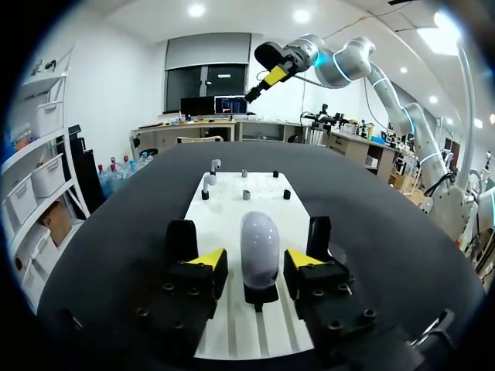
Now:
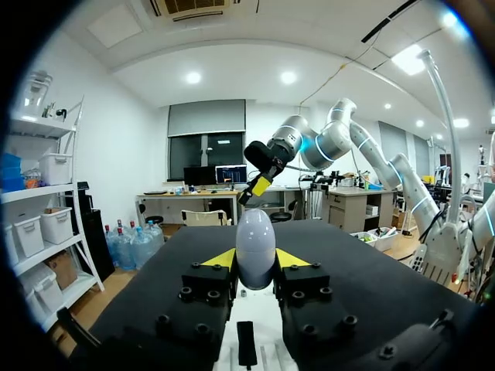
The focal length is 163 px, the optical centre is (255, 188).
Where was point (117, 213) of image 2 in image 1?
[111, 151]
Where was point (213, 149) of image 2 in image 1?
[212, 83]
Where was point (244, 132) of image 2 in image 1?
[247, 65]
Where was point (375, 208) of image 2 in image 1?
[375, 160]
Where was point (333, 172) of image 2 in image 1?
[338, 114]
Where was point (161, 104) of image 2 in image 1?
[158, 39]
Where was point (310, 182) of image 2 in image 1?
[312, 120]
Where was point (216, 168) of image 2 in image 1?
[216, 98]
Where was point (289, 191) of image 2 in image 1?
[290, 125]
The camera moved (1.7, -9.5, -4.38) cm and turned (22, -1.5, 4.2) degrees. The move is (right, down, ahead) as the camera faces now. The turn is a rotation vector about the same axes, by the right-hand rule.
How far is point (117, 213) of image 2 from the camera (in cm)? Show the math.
In image 1: (111, 151)
Lens distortion: too large to triangulate
Depth ≈ 161.8 cm
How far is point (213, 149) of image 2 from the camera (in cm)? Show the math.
In image 1: (212, 83)
Lens distortion: too large to triangulate
Depth ≈ 291.4 cm
